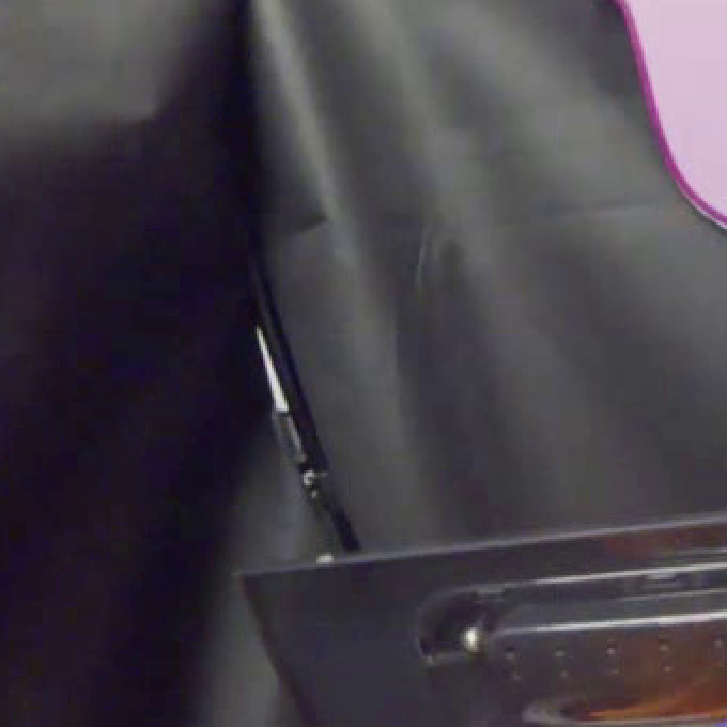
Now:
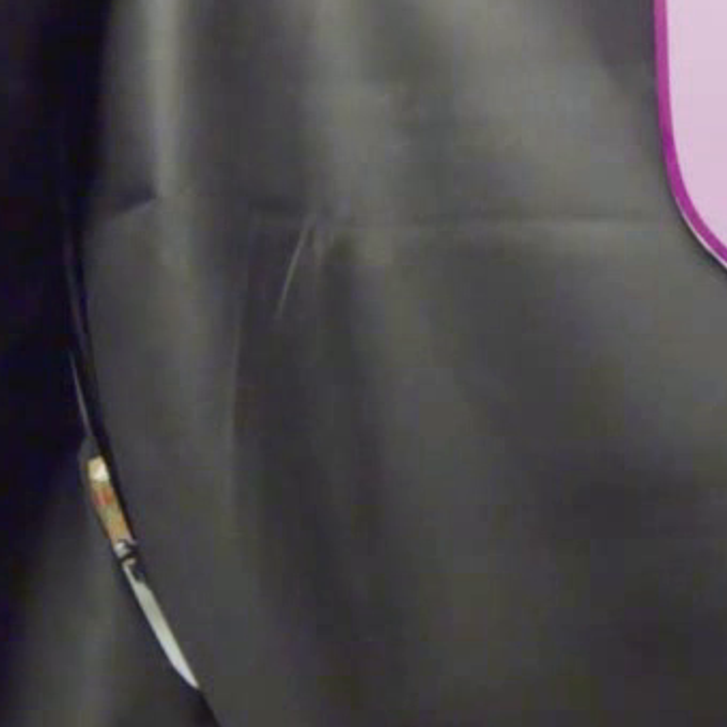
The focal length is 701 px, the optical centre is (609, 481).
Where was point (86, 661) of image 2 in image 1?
[283, 558]
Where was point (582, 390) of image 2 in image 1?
[638, 326]
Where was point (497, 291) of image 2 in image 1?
[567, 265]
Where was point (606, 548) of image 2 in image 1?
[675, 443]
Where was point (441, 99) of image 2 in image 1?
[503, 139]
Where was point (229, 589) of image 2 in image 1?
[396, 495]
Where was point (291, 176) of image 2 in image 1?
[410, 202]
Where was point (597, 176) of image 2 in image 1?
[621, 177]
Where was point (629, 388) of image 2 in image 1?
[671, 320]
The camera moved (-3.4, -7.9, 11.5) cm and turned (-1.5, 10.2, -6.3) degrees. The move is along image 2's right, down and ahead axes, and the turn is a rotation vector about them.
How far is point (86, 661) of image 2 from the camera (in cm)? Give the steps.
Match in image 1: (283, 558)
Lens distortion: too large to triangulate
Estimated depth ≈ 25.4 cm
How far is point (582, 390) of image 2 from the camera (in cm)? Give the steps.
Match in image 1: (638, 326)
Lens distortion: too large to triangulate
Estimated depth ≈ 31.9 cm
